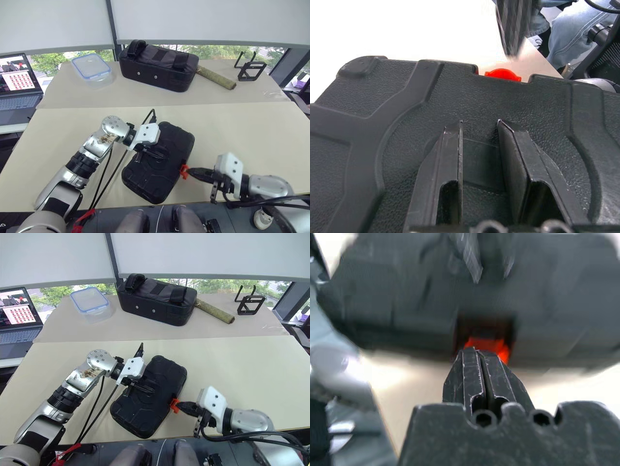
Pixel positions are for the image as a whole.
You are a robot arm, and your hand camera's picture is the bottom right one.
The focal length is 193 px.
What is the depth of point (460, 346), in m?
0.13
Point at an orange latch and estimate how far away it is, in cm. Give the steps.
Location: (491, 345)
Edges: (468, 338), (509, 353)
Span in the image = √((509 − 468)² + (353 − 338)²) = 44 px
Physical span ≈ 3.0 cm
Depth = focal length × physical span ÷ span in the image = 193 × 3.0 ÷ 44 = 13.2 cm
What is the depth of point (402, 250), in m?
0.15
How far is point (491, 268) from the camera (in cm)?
13.6
